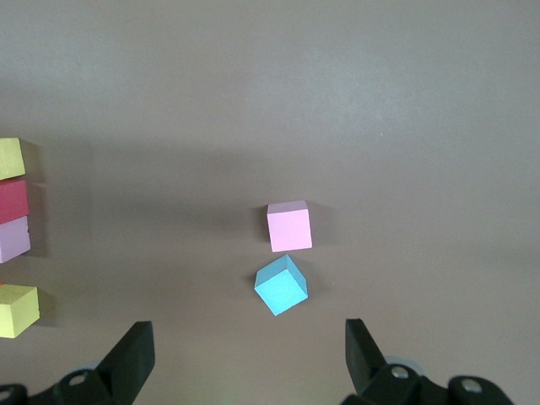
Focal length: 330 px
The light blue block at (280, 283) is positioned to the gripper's right.
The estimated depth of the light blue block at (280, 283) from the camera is 50.1 centimetres.
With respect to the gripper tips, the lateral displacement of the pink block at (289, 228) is 4.0 centimetres to the right.
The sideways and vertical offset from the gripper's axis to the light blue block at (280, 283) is 2.7 centimetres to the right and 10.0 centimetres down.
